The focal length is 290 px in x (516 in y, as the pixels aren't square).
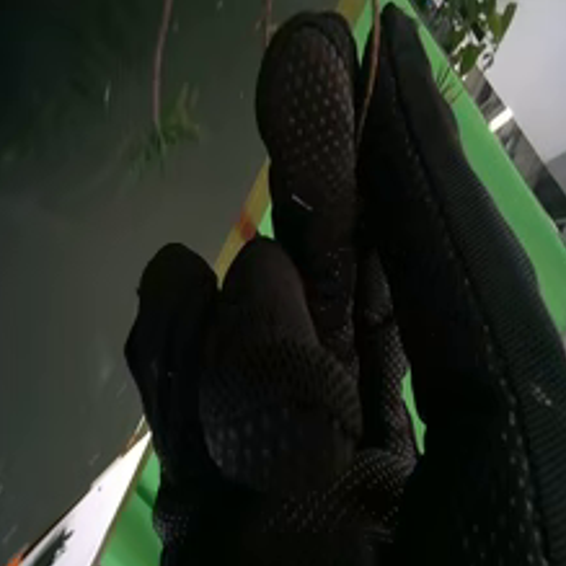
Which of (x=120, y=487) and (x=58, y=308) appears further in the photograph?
(x=120, y=487)

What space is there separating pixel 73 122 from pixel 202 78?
0.067 metres

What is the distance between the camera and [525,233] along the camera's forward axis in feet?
4.021

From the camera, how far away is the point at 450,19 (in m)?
2.691

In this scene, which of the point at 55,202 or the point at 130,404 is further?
the point at 130,404

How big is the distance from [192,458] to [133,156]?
86mm

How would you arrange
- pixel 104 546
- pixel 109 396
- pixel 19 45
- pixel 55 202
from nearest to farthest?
pixel 19 45, pixel 55 202, pixel 109 396, pixel 104 546

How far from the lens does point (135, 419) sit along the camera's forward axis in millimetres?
288

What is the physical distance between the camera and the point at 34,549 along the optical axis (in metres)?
0.208

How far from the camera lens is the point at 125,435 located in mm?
280

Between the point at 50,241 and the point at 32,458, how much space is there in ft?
0.310

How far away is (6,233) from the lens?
0.086 metres

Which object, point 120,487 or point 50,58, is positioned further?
point 120,487

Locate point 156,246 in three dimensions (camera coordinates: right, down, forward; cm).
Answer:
(-7.7, -1.2, 17.7)

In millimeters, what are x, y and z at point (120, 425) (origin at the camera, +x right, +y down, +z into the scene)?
(-142, 70, 254)

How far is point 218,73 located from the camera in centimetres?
15.6

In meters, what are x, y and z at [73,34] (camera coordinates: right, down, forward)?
(-0.056, -0.038, 0.078)

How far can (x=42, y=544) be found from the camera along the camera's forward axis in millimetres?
214

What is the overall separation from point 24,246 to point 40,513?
0.152 metres

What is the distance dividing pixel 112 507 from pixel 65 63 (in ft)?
1.206

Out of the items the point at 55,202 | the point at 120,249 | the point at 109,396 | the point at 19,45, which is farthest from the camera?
the point at 109,396

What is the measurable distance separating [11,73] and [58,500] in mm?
202

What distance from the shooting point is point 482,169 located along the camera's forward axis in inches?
47.74
